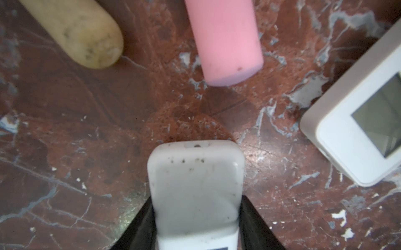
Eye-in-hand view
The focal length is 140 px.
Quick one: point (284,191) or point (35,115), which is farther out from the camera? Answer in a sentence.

Point (284,191) sits farther back.

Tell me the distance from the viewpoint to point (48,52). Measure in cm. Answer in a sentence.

It's 7 cm away.

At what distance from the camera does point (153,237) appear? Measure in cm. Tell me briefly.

Around 8 cm.

